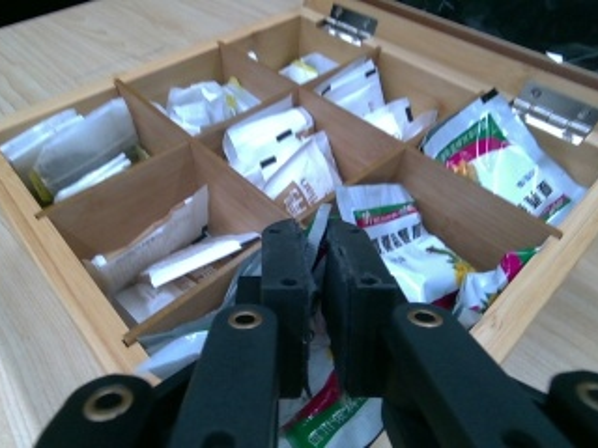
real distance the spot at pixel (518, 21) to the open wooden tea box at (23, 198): 72 in
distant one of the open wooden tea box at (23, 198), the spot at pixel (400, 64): The spot at pixel (400, 64)
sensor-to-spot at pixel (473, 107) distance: 8 in
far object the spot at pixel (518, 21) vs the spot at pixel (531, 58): The spot at pixel (518, 21)
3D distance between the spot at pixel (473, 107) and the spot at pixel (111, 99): 7 in
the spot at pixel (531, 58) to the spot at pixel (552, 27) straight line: 78 in
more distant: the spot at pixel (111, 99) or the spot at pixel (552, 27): The spot at pixel (552, 27)
